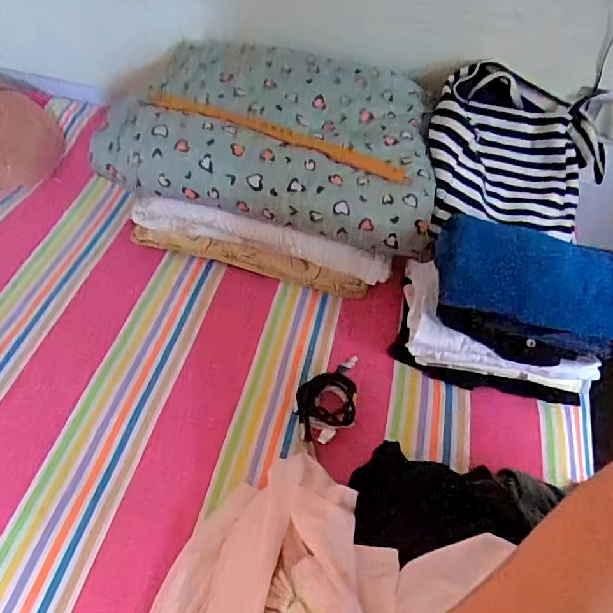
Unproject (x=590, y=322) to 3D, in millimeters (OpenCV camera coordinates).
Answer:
(377, 22, 660)

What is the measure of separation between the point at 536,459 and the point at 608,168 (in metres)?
0.587

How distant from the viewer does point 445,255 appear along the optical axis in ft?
2.336

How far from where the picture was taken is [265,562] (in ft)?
1.802

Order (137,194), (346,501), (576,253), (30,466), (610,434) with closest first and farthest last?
(346,501) < (576,253) < (137,194) < (30,466) < (610,434)

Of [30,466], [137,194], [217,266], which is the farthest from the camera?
[30,466]

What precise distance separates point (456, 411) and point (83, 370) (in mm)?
740

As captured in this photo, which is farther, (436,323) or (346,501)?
(436,323)

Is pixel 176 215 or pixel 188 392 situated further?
pixel 188 392

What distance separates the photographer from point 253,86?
793 mm

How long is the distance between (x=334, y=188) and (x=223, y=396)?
1.410 ft

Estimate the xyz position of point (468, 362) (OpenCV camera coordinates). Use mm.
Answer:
(237, 83, 730)

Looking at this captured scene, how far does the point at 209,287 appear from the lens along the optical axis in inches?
34.55

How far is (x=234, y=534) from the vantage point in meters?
0.567

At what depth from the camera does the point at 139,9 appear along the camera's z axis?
38.96 inches

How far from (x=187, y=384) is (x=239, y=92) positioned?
0.504 meters

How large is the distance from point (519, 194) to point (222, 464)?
68.6 cm

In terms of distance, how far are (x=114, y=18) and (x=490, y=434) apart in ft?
3.598

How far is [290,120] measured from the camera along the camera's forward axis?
78.7 cm

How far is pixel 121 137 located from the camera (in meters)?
0.729

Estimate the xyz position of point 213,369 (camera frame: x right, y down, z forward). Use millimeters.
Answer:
(-169, 116, 909)

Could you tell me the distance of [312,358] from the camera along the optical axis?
35.32 inches

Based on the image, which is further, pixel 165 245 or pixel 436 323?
pixel 165 245
